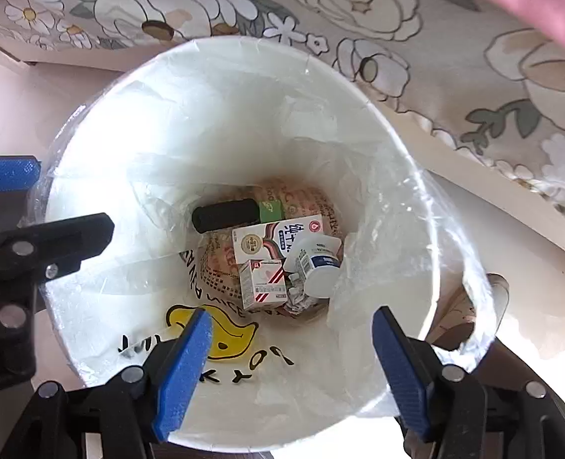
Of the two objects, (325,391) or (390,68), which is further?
(325,391)

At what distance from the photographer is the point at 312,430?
0.135m

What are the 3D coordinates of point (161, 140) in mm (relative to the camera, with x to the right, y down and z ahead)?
(-102, -75, 236)

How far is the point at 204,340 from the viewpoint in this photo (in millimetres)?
105

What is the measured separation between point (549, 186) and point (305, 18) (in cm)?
15.9

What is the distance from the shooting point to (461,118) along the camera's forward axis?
0.133 m

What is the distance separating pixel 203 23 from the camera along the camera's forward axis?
0.159 m

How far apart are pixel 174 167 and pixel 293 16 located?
185mm

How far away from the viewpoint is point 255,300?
0.367 meters

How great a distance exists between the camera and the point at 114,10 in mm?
139

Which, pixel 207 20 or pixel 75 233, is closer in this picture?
pixel 75 233

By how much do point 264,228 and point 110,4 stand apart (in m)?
0.314

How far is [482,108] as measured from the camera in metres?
0.115

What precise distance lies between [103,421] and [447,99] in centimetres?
18.5

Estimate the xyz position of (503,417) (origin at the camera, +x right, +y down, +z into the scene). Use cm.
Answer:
(5.9, 5.0, 5.4)

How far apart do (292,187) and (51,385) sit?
1.212ft

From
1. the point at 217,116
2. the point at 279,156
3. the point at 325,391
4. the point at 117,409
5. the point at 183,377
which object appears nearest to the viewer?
the point at 117,409

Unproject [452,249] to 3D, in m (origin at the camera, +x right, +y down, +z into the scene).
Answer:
(0.080, 0.009, 0.128)

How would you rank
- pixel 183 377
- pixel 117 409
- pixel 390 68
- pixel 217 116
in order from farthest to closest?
pixel 217 116 → pixel 390 68 → pixel 183 377 → pixel 117 409

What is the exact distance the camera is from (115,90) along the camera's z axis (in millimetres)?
168

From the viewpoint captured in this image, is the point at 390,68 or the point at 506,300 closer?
the point at 390,68

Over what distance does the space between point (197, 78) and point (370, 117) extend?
0.129m

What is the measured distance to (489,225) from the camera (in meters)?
0.390
